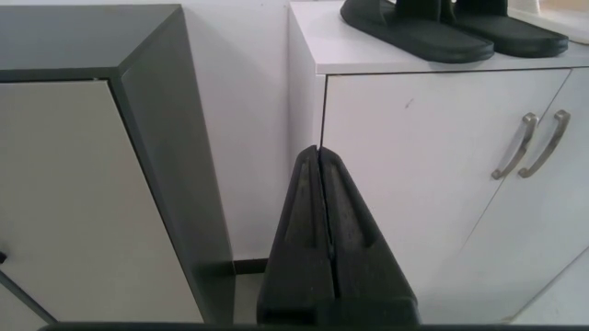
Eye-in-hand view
Tell me: the spot at (x=244, y=28) or the spot at (x=403, y=195), which is nearer the camera?

spot at (x=403, y=195)

Tell me: the spot at (x=178, y=42) or the spot at (x=356, y=128), which is nearer the camera?

spot at (x=356, y=128)

Tell me: the spot at (x=406, y=245) or the spot at (x=529, y=41), which is nearer the camera?

spot at (x=529, y=41)

Estimate the distance from the camera to the spot at (x=226, y=219). Measure in millimetres. Leave out the unit.

832

